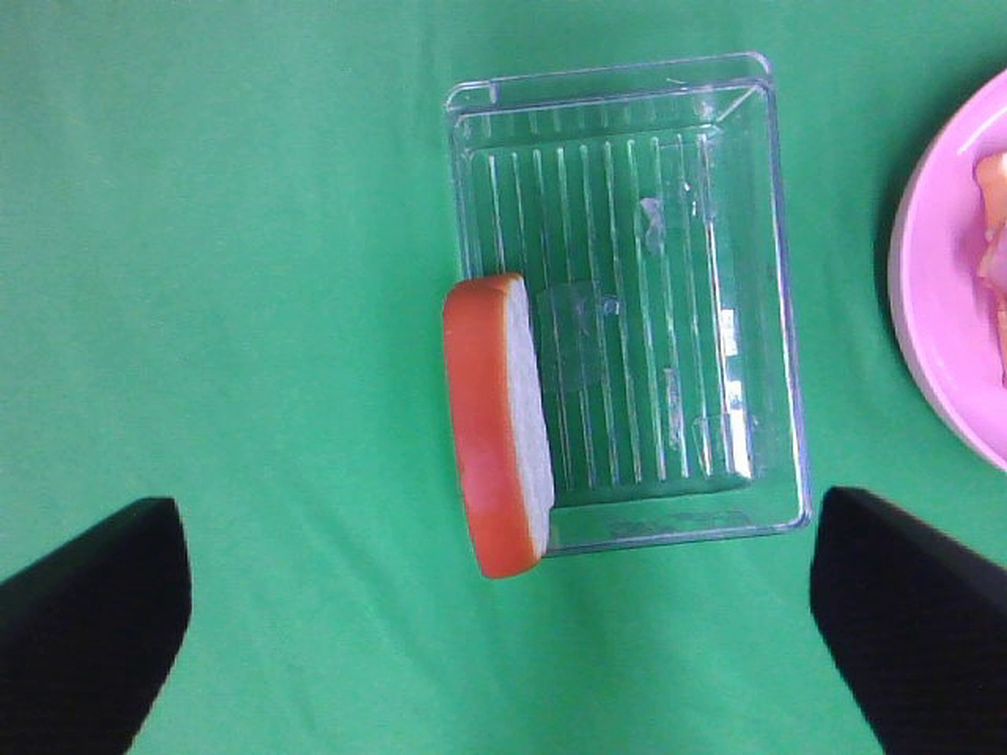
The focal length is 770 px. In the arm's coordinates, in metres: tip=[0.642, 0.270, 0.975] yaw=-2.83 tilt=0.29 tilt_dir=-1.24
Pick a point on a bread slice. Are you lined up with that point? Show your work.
Bread slice: at (501, 447)
Going straight down, the gripper lands at: (494, 420)
Gap right in the picture: about 0.003 m
Gap up in the picture: about -0.008 m
Picture right, in the arm's axes = (cos(yaw), sin(yaw)) = (cos(-2.83), sin(-2.83)) = (-0.952, -0.307)
Picture up, in the arm's axes = (-sin(yaw), cos(yaw)) = (0.307, -0.952)
Move = gap right * picture right + gap up * picture up = 0.003 * (-0.952, -0.307) + (-0.008) * (0.307, -0.952) = (-0.005, 0.007) m
Goal = tip + move = (0.642, 0.270) + (-0.005, 0.007) = (0.637, 0.277) m
Distance to move = sqrt((-0.005)^2 + 0.007^2) = 0.009 m
Lined up (within 0.02 m)? 0.009 < 0.02, so yes
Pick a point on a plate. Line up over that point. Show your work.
Plate: at (941, 305)
Going straight down, the gripper lands at: (494, 420)
Gap right in the picture: about 0.205 m
Gap up in the picture: about 0.037 m
Picture right, in the arm's axes = (cos(yaw), sin(yaw)) = (cos(-2.83), sin(-2.83)) = (-0.952, -0.307)
Picture up, in the arm's axes = (-sin(yaw), cos(yaw)) = (0.307, -0.952)
Move = gap right * picture right + gap up * picture up = 0.205 * (-0.952, -0.307) + 0.037 * (0.307, -0.952) = (-0.184, -0.098) m
Goal = tip + move = (0.642, 0.270) + (-0.184, -0.098) = (0.458, 0.172) m
Distance to move = sqrt((-0.184)^2 + (-0.098)^2) = 0.208 m
Lined up to begin with (within 0.02 m)? 0.208 >= 0.02, so no
